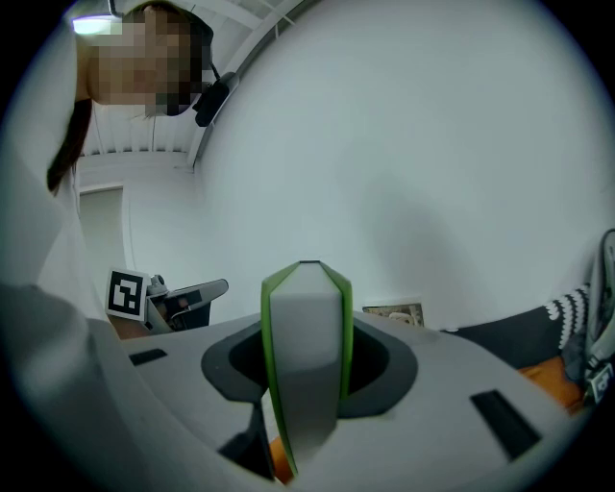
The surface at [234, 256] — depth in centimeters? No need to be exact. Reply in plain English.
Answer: The surface at [234, 256] sits 122 cm from the camera.
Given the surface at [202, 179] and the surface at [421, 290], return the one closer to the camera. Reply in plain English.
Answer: Depth-wise, of the surface at [202, 179] and the surface at [421, 290], the nearer is the surface at [421, 290].
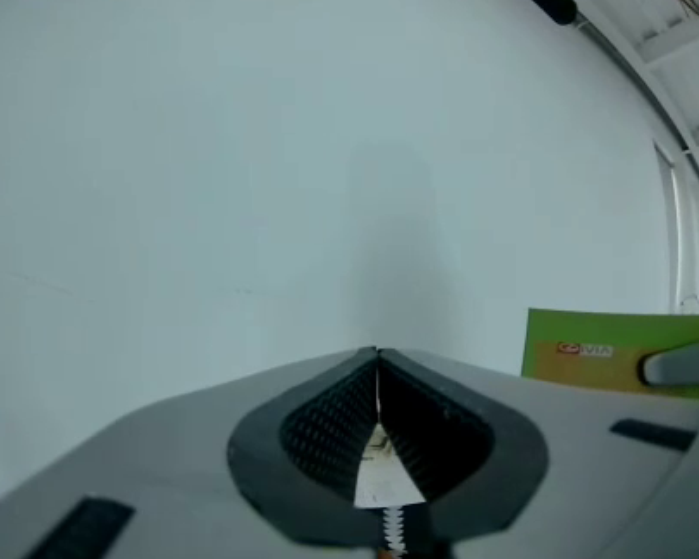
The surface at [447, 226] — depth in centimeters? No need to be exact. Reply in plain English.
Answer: The surface at [447, 226] sits 58 cm from the camera.
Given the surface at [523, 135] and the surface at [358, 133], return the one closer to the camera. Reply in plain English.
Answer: Depth-wise, of the surface at [523, 135] and the surface at [358, 133], the nearer is the surface at [358, 133].
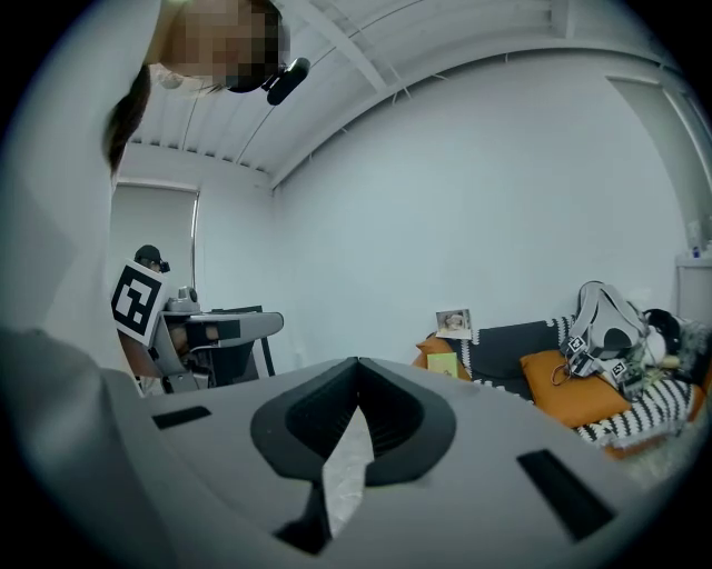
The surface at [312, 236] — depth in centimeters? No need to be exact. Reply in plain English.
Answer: The surface at [312, 236] sits 187 cm from the camera.
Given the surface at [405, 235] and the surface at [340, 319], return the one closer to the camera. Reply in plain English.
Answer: Depth-wise, of the surface at [405, 235] and the surface at [340, 319], the nearer is the surface at [405, 235].
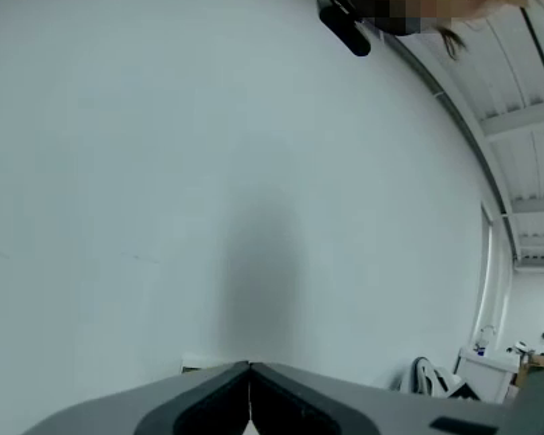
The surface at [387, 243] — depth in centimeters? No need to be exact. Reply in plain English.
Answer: The surface at [387, 243] sits 74 cm from the camera.
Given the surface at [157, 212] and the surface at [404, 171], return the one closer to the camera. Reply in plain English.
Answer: Depth-wise, of the surface at [157, 212] and the surface at [404, 171], the nearer is the surface at [157, 212].
